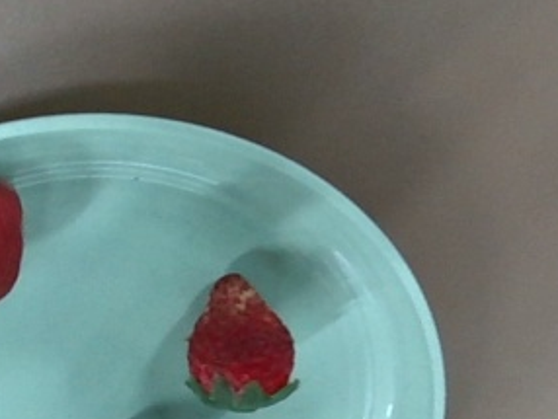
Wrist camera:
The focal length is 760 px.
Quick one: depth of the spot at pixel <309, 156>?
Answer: 21.1 cm.
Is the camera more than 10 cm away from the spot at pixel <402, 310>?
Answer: Yes.
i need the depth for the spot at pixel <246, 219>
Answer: 20.4 cm.
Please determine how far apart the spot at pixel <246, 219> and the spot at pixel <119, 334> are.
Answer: 5.0 cm.
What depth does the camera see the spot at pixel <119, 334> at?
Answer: 21.1 cm.
